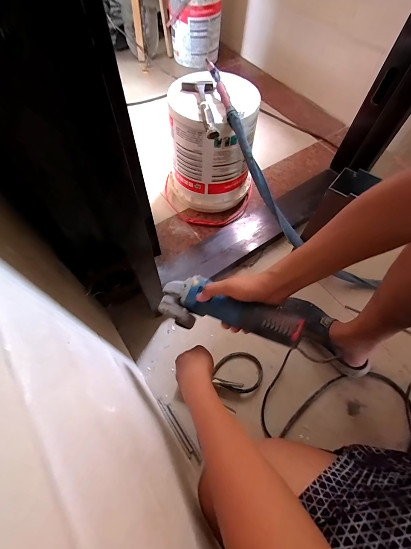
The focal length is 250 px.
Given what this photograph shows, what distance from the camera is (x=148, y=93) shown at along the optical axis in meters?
1.57

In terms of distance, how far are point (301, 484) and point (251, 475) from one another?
0.11 m

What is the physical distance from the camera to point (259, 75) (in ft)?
4.67

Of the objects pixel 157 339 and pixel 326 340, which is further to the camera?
pixel 157 339

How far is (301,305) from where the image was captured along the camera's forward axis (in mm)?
766

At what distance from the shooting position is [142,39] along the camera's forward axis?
1441 mm

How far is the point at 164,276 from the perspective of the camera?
32.15 inches

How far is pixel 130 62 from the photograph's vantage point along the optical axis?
1489mm

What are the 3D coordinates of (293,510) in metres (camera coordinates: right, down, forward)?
(0.089, 0.240, 0.259)

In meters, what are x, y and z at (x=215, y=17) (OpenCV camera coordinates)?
(0.053, -1.347, 1.339)

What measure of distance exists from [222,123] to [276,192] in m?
0.45

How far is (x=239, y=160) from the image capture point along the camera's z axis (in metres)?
0.83

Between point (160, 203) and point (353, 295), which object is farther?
point (160, 203)

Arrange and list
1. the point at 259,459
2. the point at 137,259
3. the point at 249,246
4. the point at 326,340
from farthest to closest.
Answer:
the point at 249,246 → the point at 326,340 → the point at 137,259 → the point at 259,459

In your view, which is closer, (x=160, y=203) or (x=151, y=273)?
(x=151, y=273)

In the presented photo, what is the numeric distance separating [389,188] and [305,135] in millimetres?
1057

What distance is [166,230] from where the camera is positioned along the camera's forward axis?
0.96 meters

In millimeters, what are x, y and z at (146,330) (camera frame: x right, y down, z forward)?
(-176, 169, 767)

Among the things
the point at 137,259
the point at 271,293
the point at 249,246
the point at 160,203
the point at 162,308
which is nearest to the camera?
the point at 271,293

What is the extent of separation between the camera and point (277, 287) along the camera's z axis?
412 mm

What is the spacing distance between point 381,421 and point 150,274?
0.71 meters

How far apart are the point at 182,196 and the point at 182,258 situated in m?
0.27

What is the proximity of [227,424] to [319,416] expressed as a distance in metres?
0.47
